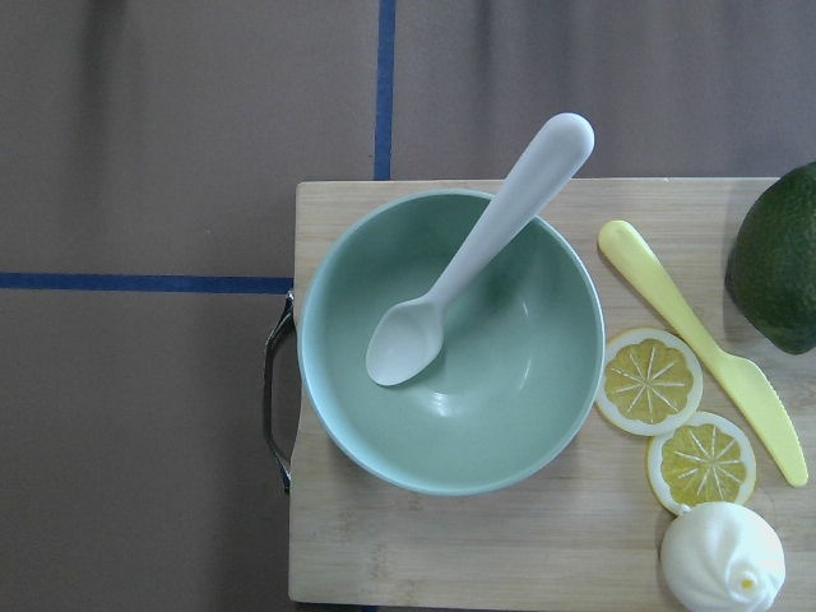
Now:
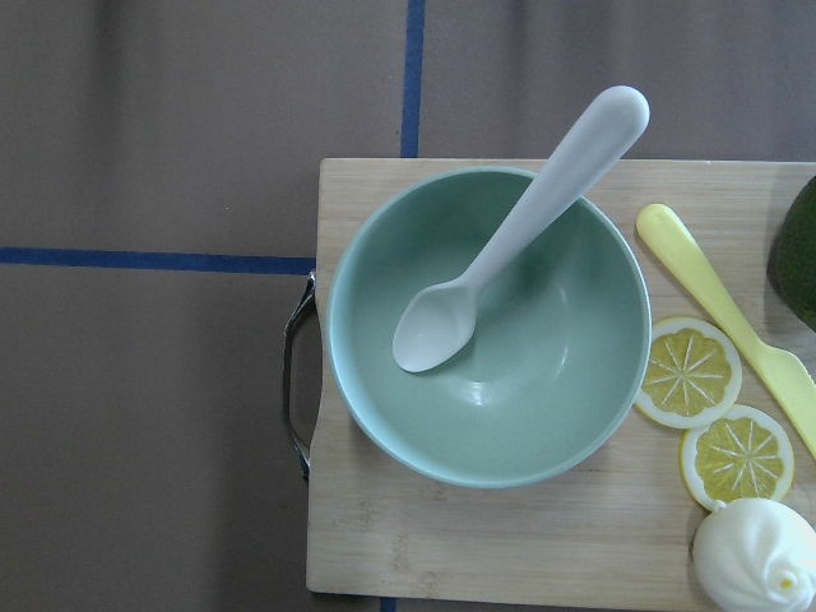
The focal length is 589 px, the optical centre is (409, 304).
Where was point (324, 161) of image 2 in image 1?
[300, 185]
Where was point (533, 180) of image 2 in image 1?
[490, 201]
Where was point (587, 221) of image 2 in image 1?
[543, 239]
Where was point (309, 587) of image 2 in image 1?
[291, 596]
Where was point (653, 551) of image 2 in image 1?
[623, 555]
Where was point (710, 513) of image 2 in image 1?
[676, 517]
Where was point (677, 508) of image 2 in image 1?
[645, 513]
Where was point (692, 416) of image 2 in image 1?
[657, 423]
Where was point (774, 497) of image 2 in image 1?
[738, 501]
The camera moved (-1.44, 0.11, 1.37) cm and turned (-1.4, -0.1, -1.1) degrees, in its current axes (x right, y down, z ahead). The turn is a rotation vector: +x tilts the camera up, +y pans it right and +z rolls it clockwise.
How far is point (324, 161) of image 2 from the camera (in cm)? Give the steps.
In image 1: (300, 185)
Lens distortion: small
With the camera's turn undone = (300, 185) rotated by (1.4, 0.1, 1.1) degrees = (303, 168)
Shift in x = 303 - 324 = -21 px
Pixels from centre = 303 - 409 = -106 px
Depth = (focal length * move right - pixels from centre * move ahead) / shift = (589 * (-1.44) - (-106) * 1.37) / (-21) = (-848.16 - (-145.22)) / (-21) = -702.94 / (-21) = 33.5 cm
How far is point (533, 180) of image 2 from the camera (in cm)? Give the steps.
In image 1: (490, 201)
Lens distortion: small
With the camera's turn undone = (490, 201) rotated by (1.4, 0.1, 1.1) degrees = (494, 188)
Shift in x = 494 - 533 = -39 px
Pixels from centre = 494 - 409 = 85 px
Depth = (focal length * move right - pixels from centre * move ahead) / shift = (589 * (-1.44) - 85 * 1.37) / (-39) = (-848.16 - 116.45) / (-39) = -964.61 / (-39) = 24.7 cm
